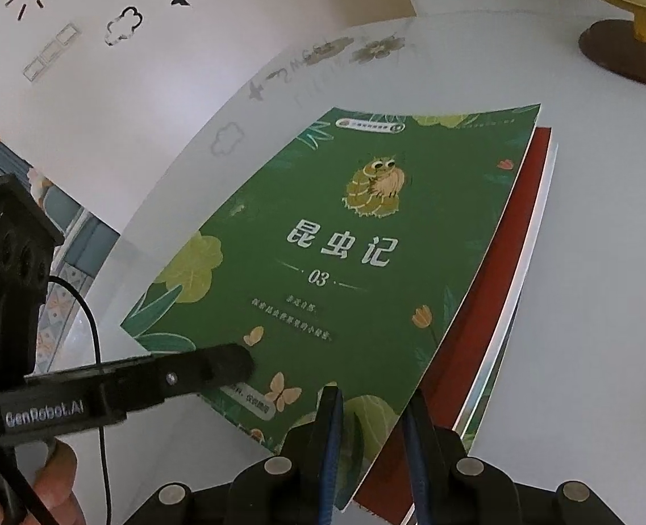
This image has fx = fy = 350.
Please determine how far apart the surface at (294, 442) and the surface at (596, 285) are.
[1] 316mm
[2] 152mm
2
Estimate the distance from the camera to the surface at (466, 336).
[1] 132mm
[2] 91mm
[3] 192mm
1
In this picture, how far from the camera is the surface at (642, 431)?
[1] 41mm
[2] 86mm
2
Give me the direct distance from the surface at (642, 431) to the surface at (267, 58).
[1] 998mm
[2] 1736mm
2
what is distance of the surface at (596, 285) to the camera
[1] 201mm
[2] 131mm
2
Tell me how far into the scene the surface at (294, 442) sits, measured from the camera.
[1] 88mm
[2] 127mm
1
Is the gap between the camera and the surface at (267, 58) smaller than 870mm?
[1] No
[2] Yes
1
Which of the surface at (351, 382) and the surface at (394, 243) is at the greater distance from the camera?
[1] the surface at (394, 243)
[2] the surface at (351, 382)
1
